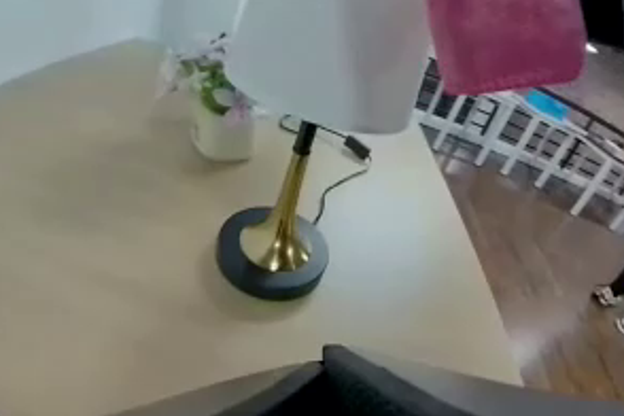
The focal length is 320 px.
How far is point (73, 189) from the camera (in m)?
0.352
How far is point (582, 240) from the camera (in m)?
2.425
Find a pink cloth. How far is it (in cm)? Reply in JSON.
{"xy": [508, 26], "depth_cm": 10.7}
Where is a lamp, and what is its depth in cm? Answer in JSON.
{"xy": [332, 32], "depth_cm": 17.6}
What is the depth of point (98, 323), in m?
0.239
